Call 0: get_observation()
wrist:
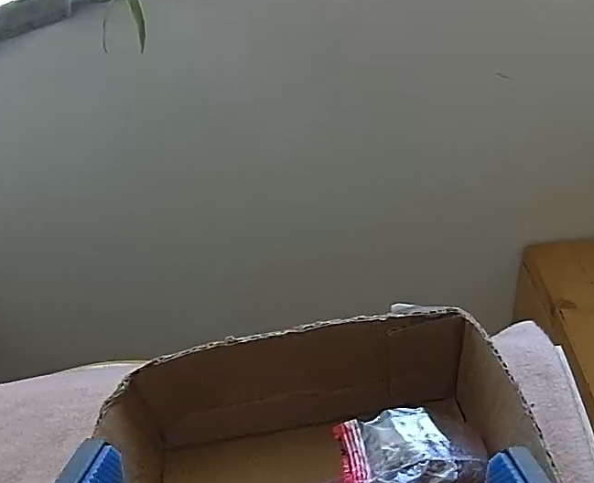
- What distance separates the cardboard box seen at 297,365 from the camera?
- 0.255 m.
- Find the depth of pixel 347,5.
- Pixel 347,5 sits about 0.556 m away.
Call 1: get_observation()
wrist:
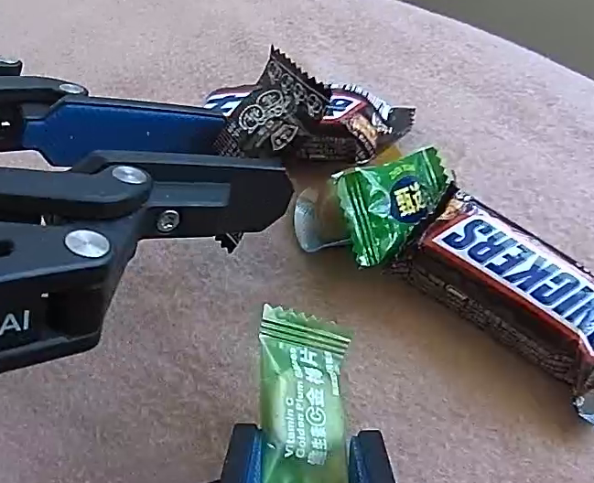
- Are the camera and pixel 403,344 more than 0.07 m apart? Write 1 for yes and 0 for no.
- 1
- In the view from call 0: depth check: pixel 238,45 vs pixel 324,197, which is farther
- Pixel 324,197, by depth.
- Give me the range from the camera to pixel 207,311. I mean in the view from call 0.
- Looks like 0.799 m.
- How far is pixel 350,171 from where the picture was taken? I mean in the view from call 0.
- I'd estimate 0.672 m.
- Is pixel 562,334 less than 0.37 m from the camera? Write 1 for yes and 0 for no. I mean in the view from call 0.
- 0
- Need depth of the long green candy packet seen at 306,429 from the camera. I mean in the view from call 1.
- Roughly 0.117 m.
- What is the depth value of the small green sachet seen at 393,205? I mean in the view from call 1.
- That's 0.150 m.
